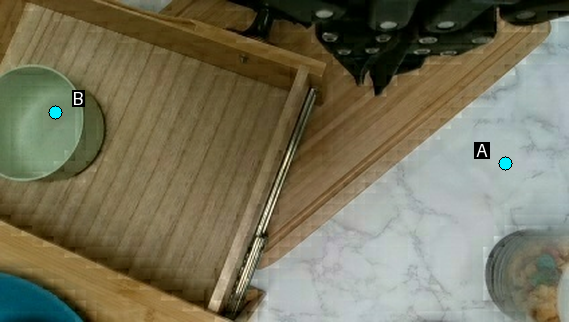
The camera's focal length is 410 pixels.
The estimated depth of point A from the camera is 43.2 cm.
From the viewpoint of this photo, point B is 44.5 cm away.
